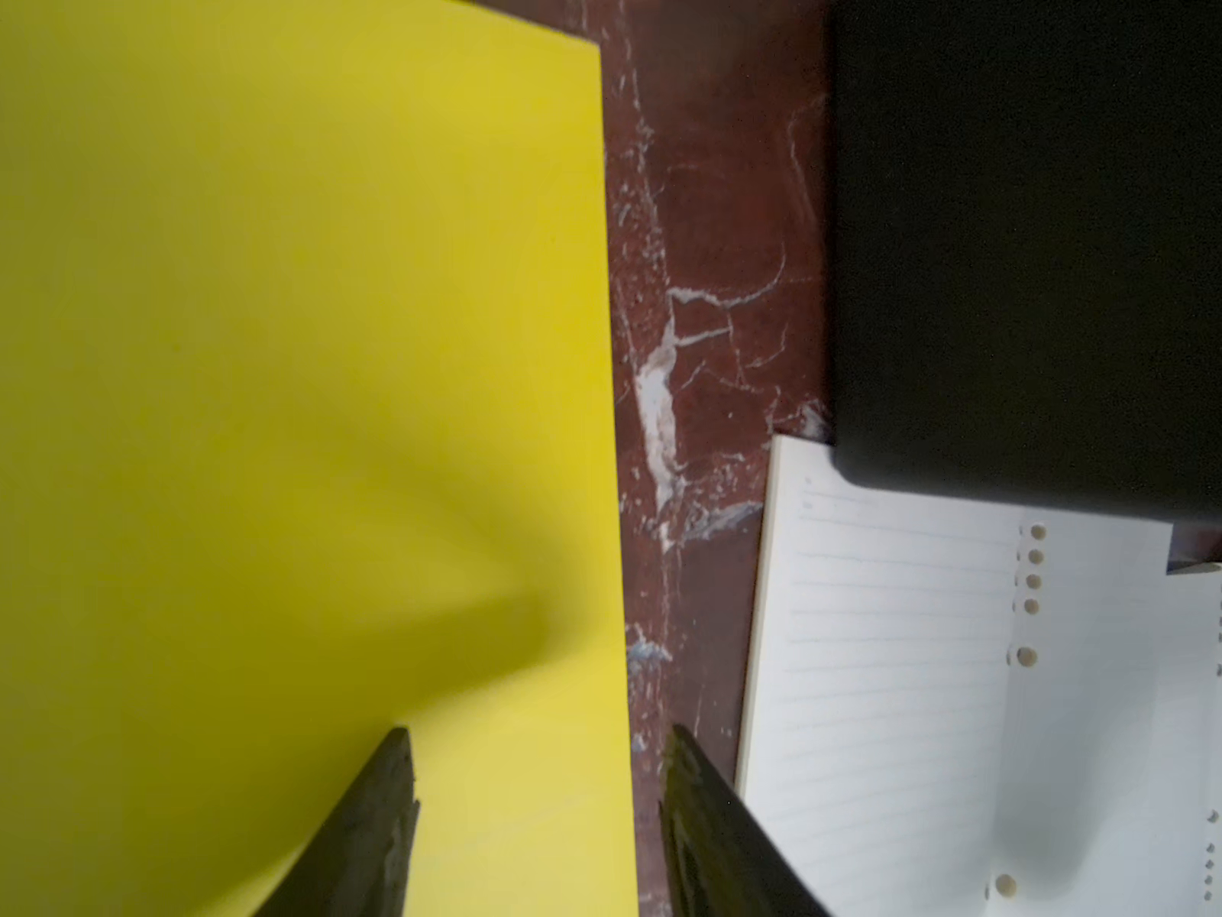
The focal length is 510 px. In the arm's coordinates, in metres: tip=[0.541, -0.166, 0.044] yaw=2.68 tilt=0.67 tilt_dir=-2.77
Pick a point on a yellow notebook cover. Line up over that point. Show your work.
Yellow notebook cover: pixel (209, 412)
Spot straight below the gripper: (498, 706)
Error right in the image ~ -0.052 m
Error up in the image ~ 0.058 m
Image right, in the arm's axes = (cos(yaw), sin(yaw)) = (cos(2.68), sin(2.68)) = (-0.895, 0.445)
Image up, in the arm's axes = (-sin(yaw), cos(yaw)) = (-0.445, -0.895)
Move = error right * image right + error up * image up = -0.052 * (-0.895, 0.445) + 0.058 * (-0.445, -0.895) = (0.021, -0.075) m
Target = tip + move = (0.541, -0.166) + (0.021, -0.075) = (0.562, -0.241) m
Distance to move = sqrt(0.021**2 + (-0.075)**2) = 0.078 m
Lined up to begin with (within 0.02 m)? 0.078 >= 0.02, so no
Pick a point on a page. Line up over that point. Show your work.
Page: pixel (881, 632)
Spot straight below the gripper: (498, 706)
Error right in the image ~ 0.136 m
Error up in the image ~ -0.005 m, after correcting for the viewing angle (in raw pixels, the point is above the landing spot)
Image right, in the arm's axes = (cos(yaw), sin(yaw)) = (cos(2.68), sin(2.68)) = (-0.895, 0.445)
Image up, in the arm's axes = (-sin(yaw), cos(yaw)) = (-0.445, -0.895)
Move = error right * image right + error up * image up = 0.136 * (-0.895, 0.445) + (-0.005) * (-0.445, -0.895) = (-0.119, 0.065) m
Target = tip + move = (0.541, -0.166) + (-0.119, 0.065) = (0.422, -0.101) m
Distance to move = sqrt((-0.119)**2 + 0.065**2) = 0.136 m
Lined up to begin with (within 0.02 m)? 0.136 >= 0.02, so no
